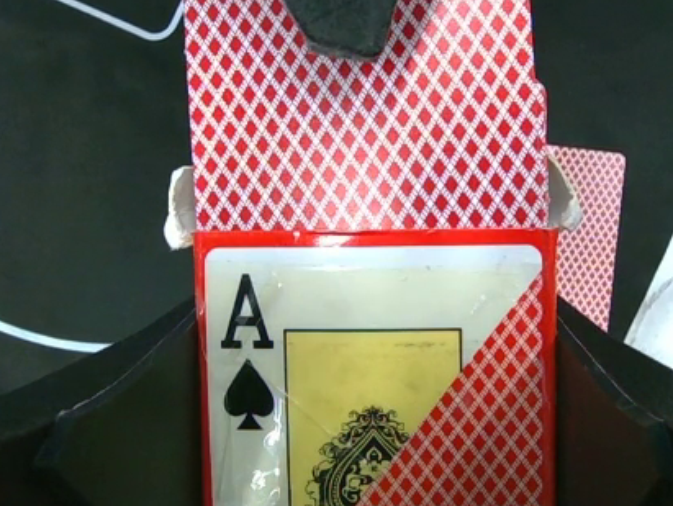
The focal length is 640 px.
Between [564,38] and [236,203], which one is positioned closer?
[236,203]

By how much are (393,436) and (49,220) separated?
0.252 metres

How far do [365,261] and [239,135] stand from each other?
3.2 cm

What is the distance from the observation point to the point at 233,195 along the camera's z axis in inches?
4.63

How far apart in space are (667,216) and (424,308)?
208 millimetres

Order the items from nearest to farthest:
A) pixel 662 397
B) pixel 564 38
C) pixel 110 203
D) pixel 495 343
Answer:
1. pixel 662 397
2. pixel 495 343
3. pixel 564 38
4. pixel 110 203

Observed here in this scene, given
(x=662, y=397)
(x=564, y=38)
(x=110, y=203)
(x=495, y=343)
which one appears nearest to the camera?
(x=662, y=397)

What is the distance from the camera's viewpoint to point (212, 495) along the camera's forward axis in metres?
0.120

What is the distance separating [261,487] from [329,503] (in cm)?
1.3

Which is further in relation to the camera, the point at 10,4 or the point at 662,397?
the point at 10,4

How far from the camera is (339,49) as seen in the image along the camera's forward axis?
0.096 metres

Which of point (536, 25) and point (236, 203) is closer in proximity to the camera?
point (236, 203)

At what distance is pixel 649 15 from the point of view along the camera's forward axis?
0.883ft

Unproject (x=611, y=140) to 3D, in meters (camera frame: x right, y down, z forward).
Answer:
(0.123, -0.050, 0.273)

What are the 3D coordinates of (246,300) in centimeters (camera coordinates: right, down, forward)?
(-1.6, 0.8, 11.6)

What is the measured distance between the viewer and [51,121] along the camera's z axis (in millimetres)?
315

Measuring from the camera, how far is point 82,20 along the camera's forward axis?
0.312 meters

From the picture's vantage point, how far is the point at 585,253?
275 mm

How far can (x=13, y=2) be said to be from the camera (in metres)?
0.317

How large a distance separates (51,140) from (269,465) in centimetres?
24.9

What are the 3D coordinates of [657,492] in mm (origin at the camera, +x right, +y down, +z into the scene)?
(33, 25, 64)

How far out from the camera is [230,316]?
0.117 m

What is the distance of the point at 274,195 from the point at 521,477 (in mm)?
66
